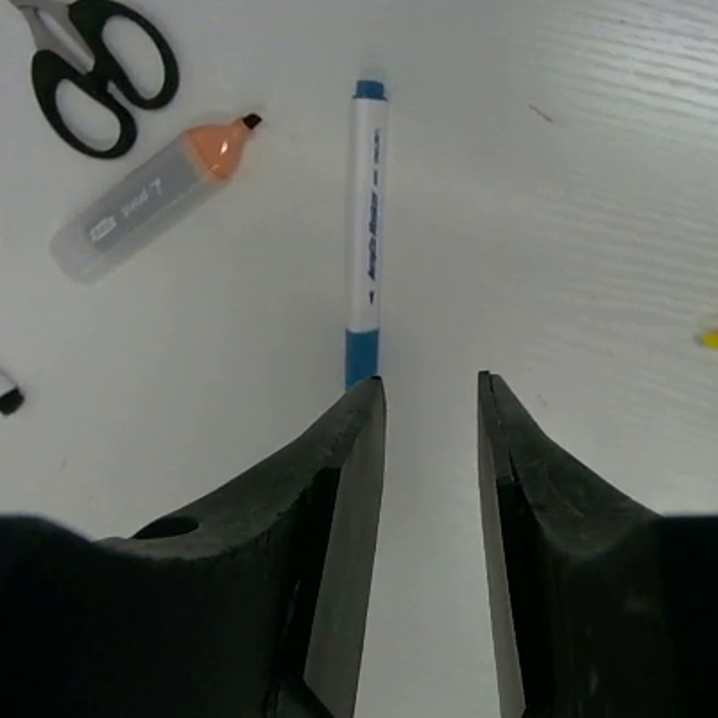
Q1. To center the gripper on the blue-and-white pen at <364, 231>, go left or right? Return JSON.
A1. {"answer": "left"}

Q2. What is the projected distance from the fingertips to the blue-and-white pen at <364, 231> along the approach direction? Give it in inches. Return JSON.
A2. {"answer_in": 4.3}

